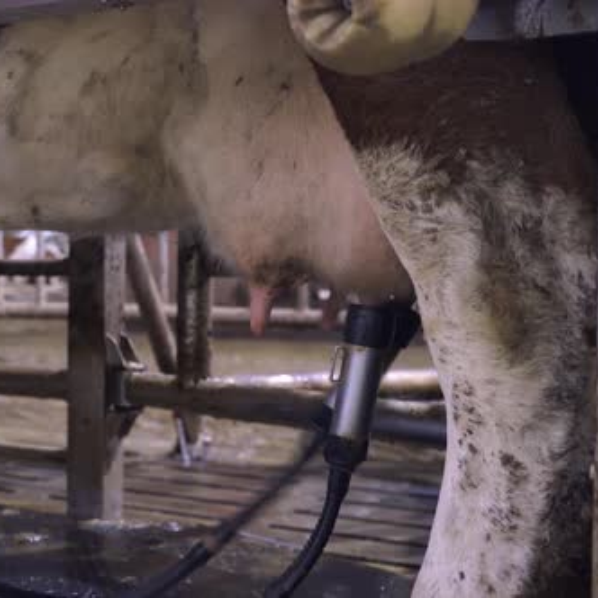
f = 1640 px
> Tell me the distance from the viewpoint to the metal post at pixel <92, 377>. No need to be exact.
3.1 m
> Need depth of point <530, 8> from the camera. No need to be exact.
1.9 m
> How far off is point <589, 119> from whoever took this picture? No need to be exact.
2.0 m
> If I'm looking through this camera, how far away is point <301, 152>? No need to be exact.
2.2 m
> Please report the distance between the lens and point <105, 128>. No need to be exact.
2.4 m
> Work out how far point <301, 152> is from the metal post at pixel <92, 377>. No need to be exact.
1.0 m
